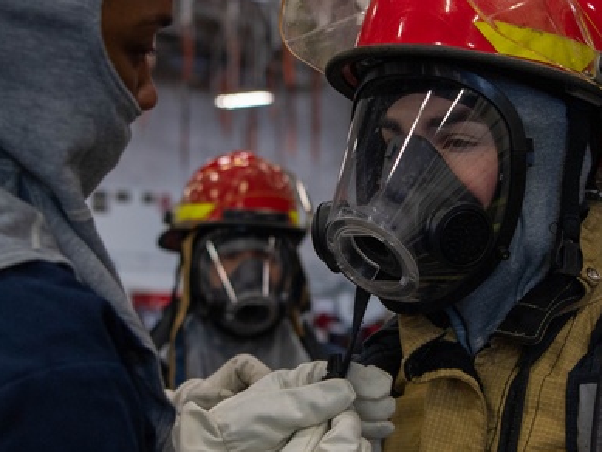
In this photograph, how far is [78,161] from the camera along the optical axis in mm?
1320

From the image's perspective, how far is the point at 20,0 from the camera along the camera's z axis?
1.19 m

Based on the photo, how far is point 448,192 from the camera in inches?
65.7

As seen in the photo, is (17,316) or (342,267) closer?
(17,316)

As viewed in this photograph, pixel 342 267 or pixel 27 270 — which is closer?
pixel 27 270

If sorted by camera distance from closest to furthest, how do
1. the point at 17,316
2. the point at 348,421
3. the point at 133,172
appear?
the point at 17,316
the point at 348,421
the point at 133,172

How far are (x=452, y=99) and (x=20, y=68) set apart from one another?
71 centimetres

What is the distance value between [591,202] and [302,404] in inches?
23.5

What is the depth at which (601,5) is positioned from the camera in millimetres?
1806

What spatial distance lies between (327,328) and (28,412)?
9524 millimetres

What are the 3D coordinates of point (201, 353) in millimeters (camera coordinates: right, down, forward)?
(-417, 541, 4804)

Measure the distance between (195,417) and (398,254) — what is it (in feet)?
1.36

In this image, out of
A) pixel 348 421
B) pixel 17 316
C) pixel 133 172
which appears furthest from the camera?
pixel 133 172

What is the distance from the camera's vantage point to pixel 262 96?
13121mm

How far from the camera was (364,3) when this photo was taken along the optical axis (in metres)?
2.03

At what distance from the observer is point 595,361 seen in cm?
163

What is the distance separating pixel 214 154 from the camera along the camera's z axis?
1611cm

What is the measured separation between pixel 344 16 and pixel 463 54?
0.47 m

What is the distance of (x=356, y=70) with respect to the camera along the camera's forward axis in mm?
1915

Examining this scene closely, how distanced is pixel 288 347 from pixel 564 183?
324 centimetres

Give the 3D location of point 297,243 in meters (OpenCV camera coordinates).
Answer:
(-0.01, 0.08, 5.00)

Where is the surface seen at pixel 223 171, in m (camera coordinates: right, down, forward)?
(-0.34, -0.24, 5.02)

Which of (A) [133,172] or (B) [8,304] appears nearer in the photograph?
(B) [8,304]
